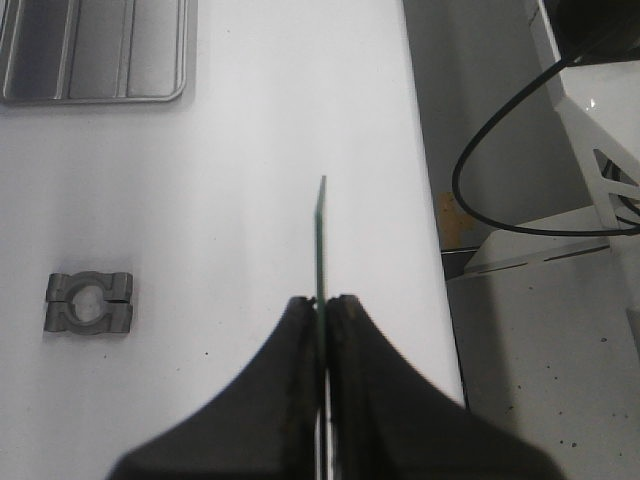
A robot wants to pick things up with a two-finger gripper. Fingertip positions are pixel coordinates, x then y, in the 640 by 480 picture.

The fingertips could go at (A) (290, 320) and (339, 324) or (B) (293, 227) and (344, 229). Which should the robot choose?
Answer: B

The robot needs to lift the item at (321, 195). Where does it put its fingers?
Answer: [[300, 239], [338, 241]]

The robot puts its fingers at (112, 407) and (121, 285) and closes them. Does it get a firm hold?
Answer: No

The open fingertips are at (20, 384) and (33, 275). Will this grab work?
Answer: No

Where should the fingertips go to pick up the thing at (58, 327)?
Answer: [[85, 354], [98, 258]]

